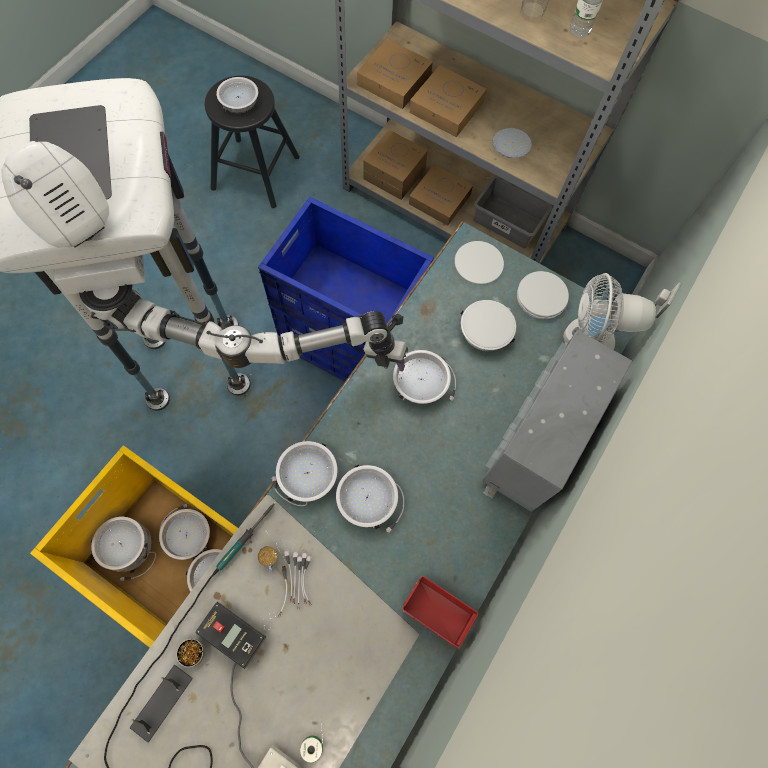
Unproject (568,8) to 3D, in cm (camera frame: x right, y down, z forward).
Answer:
(55.8, -113.6, 194.0)

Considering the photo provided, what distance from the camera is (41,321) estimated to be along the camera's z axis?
2782 mm

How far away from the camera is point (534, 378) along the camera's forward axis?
1.945 meters

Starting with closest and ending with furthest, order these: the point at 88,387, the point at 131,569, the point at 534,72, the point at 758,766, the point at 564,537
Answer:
the point at 758,766
the point at 564,537
the point at 131,569
the point at 534,72
the point at 88,387

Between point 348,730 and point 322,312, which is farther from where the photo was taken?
point 322,312

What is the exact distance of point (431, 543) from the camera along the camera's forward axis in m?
1.757

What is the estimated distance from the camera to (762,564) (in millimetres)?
528

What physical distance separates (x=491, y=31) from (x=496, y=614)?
65.29 inches

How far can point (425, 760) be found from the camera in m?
1.333

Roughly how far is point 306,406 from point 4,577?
1.294m

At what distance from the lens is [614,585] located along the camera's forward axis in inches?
33.38

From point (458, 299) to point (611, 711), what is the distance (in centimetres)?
152.0

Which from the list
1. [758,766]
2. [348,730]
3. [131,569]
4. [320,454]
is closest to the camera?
[758,766]

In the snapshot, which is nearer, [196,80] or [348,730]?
[348,730]

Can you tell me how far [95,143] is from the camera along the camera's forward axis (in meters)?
1.573

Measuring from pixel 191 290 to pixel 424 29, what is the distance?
1.541 metres

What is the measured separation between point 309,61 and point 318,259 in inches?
51.53

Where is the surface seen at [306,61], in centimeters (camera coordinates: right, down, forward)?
(-38.4, -159.9, 318.1)

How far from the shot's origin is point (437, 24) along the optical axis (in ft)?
8.406

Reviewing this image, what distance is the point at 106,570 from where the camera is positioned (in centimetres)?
217.8

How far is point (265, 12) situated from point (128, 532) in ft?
8.098

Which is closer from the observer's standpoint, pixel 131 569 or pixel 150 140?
pixel 150 140

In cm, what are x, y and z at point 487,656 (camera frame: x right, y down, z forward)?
(21.8, 57.5, 135.3)
